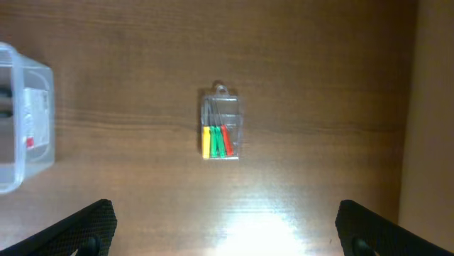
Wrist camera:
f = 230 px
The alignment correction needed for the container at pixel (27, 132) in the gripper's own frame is 26 cm to the left and 6 cm down.
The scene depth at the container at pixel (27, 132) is 30 cm.
